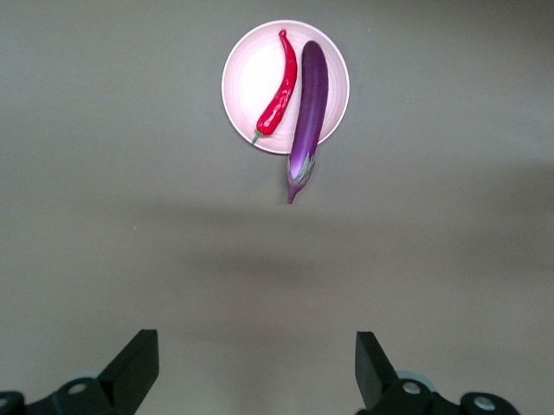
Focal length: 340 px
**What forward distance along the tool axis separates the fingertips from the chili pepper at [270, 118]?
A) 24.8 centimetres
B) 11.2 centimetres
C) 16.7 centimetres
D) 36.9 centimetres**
D

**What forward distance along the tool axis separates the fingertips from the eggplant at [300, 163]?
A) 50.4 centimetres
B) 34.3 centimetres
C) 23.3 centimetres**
B

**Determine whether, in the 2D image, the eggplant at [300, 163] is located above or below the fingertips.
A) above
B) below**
A

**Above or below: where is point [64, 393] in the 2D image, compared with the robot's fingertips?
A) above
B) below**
B

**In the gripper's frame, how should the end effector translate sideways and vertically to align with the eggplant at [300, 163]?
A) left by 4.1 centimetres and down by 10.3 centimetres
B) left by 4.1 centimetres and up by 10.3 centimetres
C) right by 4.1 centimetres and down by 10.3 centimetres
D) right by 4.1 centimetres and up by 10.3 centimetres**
D

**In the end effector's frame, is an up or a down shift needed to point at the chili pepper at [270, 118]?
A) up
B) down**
A

